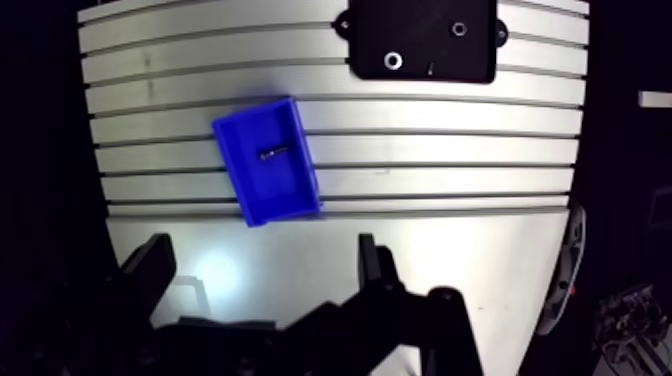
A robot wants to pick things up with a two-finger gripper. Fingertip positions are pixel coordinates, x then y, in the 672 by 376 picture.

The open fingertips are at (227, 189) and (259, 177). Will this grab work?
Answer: Yes

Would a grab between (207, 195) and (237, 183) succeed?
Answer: No

